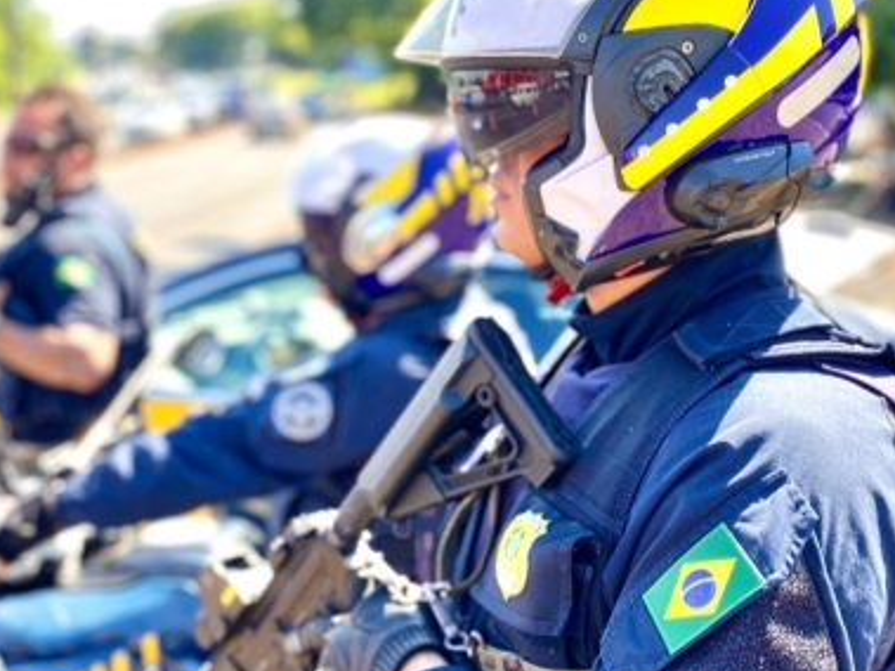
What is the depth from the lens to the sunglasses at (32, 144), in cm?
392.0
